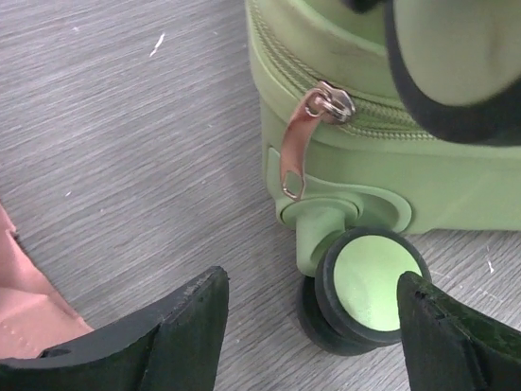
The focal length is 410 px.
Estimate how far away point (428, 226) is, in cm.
22.2
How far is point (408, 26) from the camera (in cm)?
6.2
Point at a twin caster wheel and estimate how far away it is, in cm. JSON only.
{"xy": [347, 316], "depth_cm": 17.4}
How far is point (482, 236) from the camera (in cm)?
26.1
